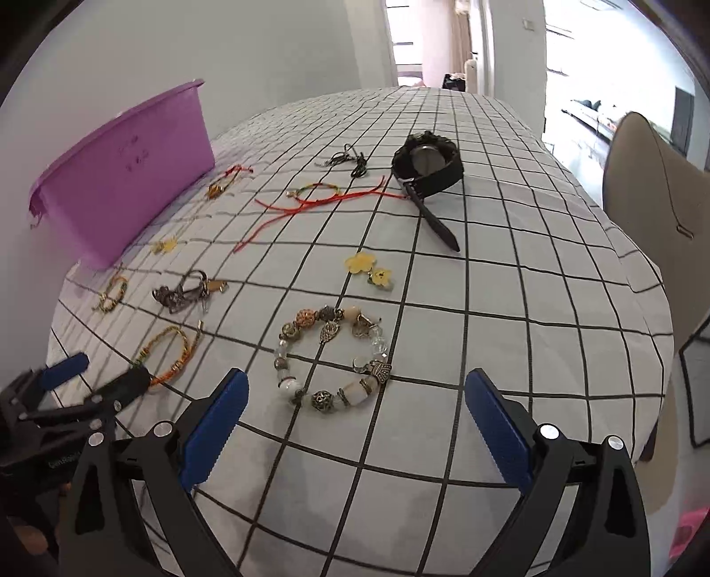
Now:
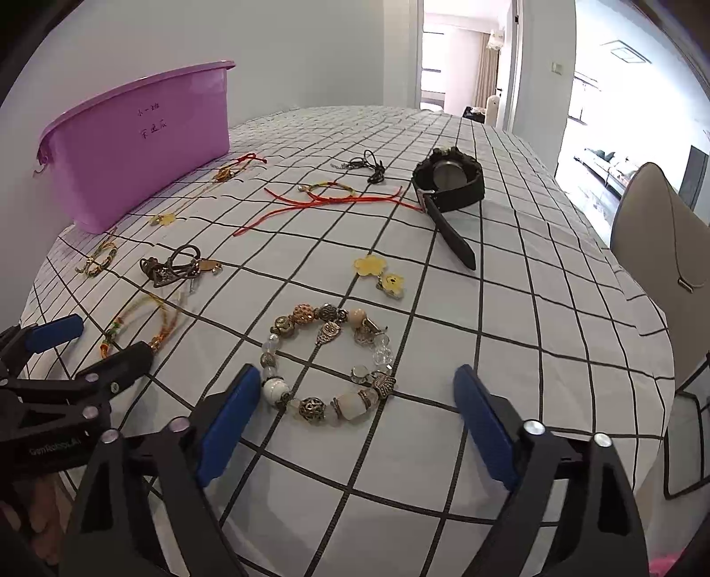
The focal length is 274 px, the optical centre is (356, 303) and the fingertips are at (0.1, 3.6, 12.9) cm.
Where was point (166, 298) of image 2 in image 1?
[183, 322]
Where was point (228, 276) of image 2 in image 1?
[235, 293]
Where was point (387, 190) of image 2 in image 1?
[370, 182]
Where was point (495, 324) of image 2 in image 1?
[482, 301]
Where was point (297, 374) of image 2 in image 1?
[307, 372]
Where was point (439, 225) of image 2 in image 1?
[423, 211]
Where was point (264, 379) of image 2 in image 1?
[278, 381]
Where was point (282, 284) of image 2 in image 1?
[283, 292]
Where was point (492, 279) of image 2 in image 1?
[477, 257]
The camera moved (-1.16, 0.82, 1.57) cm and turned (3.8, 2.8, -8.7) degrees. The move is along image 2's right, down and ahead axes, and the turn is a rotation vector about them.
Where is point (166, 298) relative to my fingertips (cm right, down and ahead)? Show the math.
Same point in image 1: (183, 322)
Lens distortion: too large to triangulate
Estimated depth ≈ 15.3 cm
Right of the camera ≈ -12.8 cm
Down from the camera ≈ -0.3 cm
From the fingertips = (right, down, depth) − fingertips = (-12.8, -0.3, 15.3) − (0.1, 3.6, 12.9) = (-12.9, -3.9, 2.4) cm
Between the fingers? no
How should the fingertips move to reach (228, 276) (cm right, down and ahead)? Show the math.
Same point in image 1: (235, 293)
Lens distortion: small
Without the rotation = (235, 293) rotated by (-3.8, -2.8, 8.7) degrees = (221, 291)
Disparity in y = 291 − 276 = 15 px
Pixels from centre = 291 − 303 = -12 px
Depth = (focal length × move down − pixels from centre × move ahead) / disparity = (274 × 0.82 − (-12) × 1.57) / 15 = (224.68 − (-18.84)) / 15 = 243.52 / 15 = 16.2 cm
Right of the camera ≈ -8.1 cm
Down from the camera ≈ -1.7 cm
From the fingertips = (right, down, depth) − fingertips = (-8.1, -1.7, 16.2) − (0.1, 3.6, 12.9) = (-8.2, -5.3, 3.3) cm
Between the fingers? no
